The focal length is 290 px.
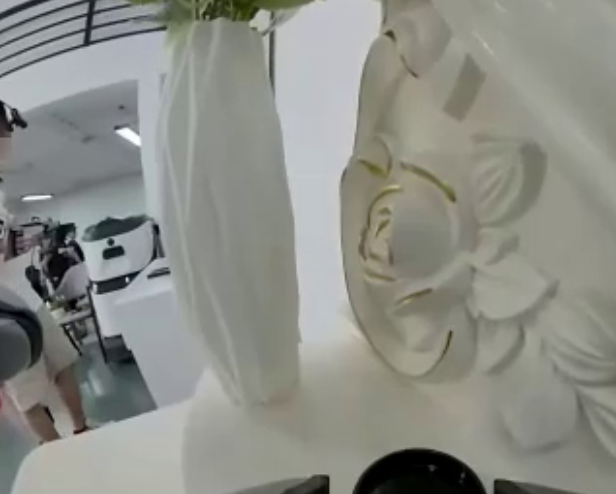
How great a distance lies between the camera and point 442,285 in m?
0.107

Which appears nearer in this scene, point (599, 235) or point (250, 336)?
point (599, 235)

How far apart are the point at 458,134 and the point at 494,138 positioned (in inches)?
0.70

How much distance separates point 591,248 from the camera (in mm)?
55

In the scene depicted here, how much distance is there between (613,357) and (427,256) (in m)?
0.076

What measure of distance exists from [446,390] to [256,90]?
0.176 metres

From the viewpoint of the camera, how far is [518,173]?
79 mm

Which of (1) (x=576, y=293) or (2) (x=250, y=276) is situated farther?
(2) (x=250, y=276)

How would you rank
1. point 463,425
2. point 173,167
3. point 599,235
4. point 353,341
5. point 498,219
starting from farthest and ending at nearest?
point 353,341
point 173,167
point 463,425
point 498,219
point 599,235

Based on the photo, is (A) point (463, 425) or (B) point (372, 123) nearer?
(A) point (463, 425)

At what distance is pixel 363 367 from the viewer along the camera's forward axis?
190mm

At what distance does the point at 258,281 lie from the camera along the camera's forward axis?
15.5 centimetres

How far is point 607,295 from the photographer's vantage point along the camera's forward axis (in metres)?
0.050

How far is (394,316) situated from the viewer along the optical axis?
5.85 inches

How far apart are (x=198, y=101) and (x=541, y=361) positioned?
0.582ft

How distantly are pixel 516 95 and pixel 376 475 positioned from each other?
0.442ft

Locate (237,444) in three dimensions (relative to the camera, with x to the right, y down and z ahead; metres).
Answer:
(-0.047, 0.105, 0.146)

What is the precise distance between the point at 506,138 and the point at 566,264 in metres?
0.046

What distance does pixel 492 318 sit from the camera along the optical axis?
0.090 metres

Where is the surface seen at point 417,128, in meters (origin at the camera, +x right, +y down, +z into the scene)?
(0.044, -0.054, 0.125)

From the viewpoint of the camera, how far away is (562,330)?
63 mm

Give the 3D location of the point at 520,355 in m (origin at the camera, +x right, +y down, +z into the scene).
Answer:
(0.073, 0.035, 0.079)

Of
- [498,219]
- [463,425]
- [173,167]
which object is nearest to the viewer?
[498,219]
